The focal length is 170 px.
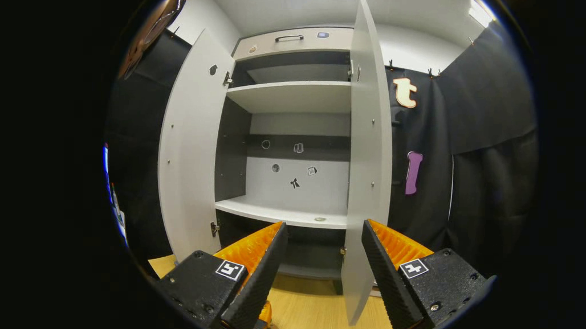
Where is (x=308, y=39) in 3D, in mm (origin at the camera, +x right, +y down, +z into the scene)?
(28, -496, 437)

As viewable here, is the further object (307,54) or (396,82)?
(396,82)

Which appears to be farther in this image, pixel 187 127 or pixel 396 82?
pixel 396 82

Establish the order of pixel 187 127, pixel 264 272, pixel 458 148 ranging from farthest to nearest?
pixel 458 148, pixel 187 127, pixel 264 272

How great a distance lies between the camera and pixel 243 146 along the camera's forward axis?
753mm

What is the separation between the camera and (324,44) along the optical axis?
418mm

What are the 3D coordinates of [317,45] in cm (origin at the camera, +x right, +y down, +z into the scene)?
(5.9, -44.6, 42.4)

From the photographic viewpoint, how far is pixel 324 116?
2.354 feet

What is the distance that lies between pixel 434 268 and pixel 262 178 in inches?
30.59

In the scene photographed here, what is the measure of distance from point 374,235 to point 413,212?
3.216 feet

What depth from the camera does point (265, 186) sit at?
79.0 cm

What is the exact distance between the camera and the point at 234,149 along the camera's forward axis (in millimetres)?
682

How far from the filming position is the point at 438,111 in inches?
29.00

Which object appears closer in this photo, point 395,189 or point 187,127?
point 187,127

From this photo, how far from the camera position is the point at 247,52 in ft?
1.682

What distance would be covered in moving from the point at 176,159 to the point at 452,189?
1.398 metres

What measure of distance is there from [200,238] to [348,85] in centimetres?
69.9

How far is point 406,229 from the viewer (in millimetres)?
808

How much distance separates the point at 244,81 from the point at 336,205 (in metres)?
0.724

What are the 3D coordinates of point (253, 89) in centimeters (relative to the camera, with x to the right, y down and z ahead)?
(-13.9, -27.9, 50.7)

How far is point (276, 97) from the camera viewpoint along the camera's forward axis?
1.887ft

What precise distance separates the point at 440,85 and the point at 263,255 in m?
1.399

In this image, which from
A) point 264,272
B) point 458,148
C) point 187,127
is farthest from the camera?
point 458,148
